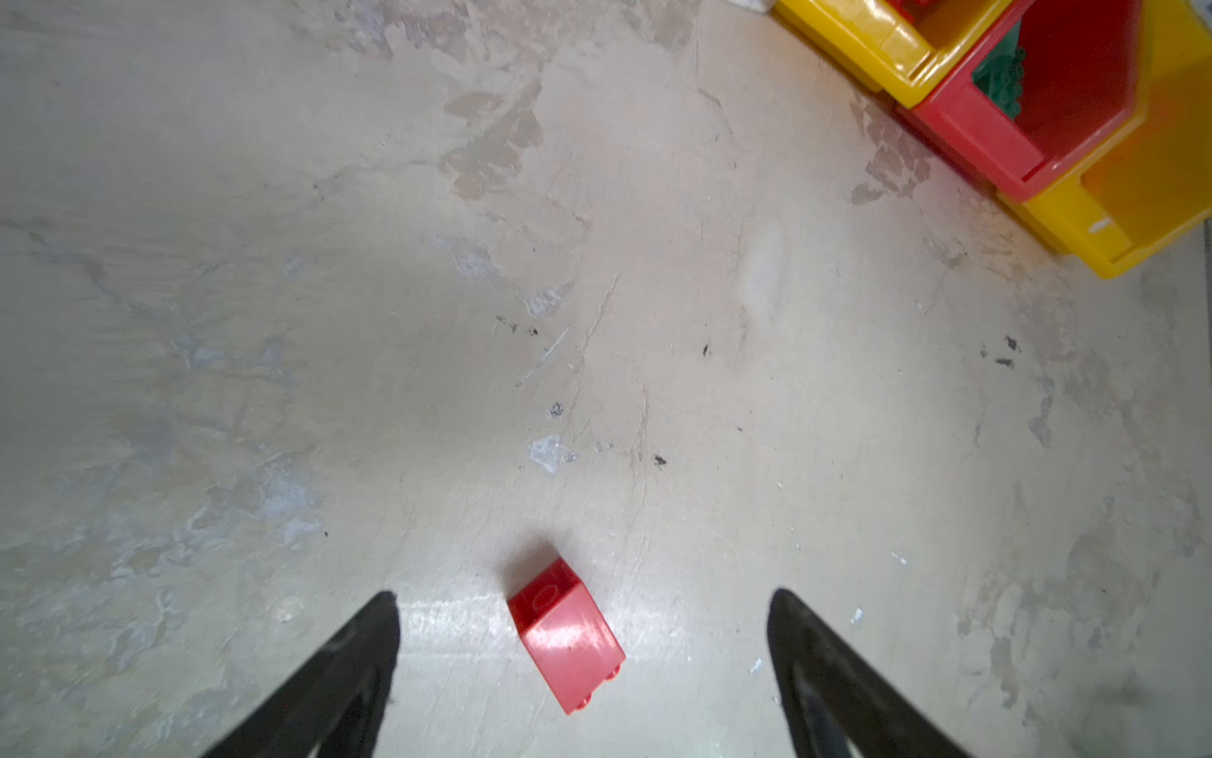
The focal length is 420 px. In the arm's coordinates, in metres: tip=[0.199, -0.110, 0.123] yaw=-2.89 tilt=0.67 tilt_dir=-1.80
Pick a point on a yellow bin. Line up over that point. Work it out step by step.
Yellow bin: at (898, 56)
Spot straight below the gripper: (495, 510)
Gap right in the image ≈ 0.237 m
Gap up in the image ≈ 0.249 m
Image right, in the arm's axes = (cos(yaw), sin(yaw)) = (cos(-2.89), sin(-2.89)) = (-0.969, -0.249)
Image up, in the arm's axes = (-sin(yaw), cos(yaw)) = (0.249, -0.969)
Move = gap right × image right + gap up × image up = 0.237 × (-0.969, -0.249) + 0.249 × (0.249, -0.969) = (-0.168, -0.300) m
Target = tip + move = (0.199, -0.110) + (-0.168, -0.300) = (0.031, -0.410) m
Distance to move = √((-0.168)² + (-0.300)²) = 0.344 m
Lined up before the move (within 0.02 m)? 0.344 ≥ 0.02, so no
